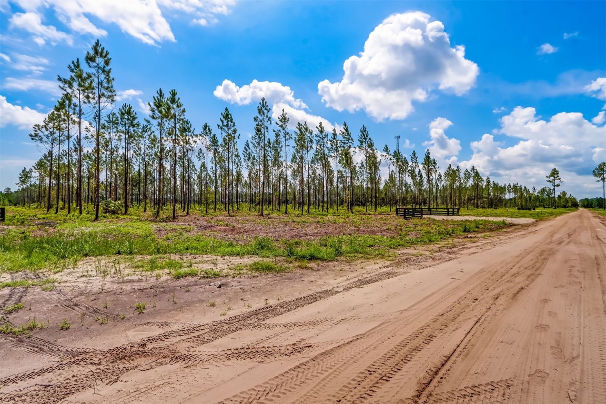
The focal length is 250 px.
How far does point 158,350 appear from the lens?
3.75 m

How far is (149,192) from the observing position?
193 ft

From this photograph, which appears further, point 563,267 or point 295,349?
point 563,267

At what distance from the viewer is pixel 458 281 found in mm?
7059

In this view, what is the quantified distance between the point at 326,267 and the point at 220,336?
5.07 m

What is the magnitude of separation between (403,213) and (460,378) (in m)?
32.6

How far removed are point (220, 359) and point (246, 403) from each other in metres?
0.95

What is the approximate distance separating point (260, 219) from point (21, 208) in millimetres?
48474

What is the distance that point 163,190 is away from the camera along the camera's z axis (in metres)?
63.0

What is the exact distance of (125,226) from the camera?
18.6 metres

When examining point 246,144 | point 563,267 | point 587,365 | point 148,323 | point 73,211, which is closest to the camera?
point 587,365

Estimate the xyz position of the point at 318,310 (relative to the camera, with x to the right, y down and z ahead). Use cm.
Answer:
(32, 223, 517)

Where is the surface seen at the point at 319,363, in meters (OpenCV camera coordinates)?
(0.22, 2.20, 3.43)

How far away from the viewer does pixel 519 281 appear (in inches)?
275

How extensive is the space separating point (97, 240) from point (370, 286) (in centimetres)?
1248

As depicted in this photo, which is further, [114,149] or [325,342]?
[114,149]

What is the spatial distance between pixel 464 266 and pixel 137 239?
591 inches

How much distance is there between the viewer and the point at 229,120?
36.2 meters

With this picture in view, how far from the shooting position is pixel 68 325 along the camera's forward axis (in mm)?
4422

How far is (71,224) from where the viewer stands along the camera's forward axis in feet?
63.5

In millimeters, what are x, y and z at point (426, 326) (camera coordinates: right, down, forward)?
(2195, 2204, 4457)

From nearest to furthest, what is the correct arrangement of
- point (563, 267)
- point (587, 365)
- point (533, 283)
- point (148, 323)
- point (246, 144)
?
point (587, 365), point (148, 323), point (533, 283), point (563, 267), point (246, 144)

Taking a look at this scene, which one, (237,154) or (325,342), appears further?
(237,154)
